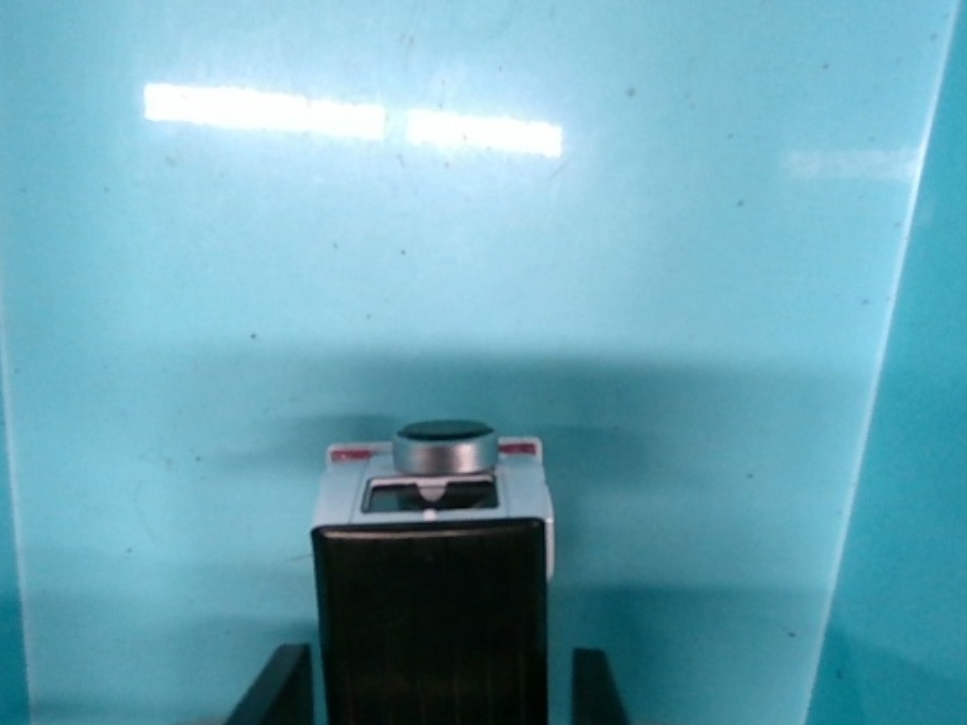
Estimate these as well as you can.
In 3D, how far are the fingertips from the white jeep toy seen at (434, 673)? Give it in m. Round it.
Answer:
Around 0.03m
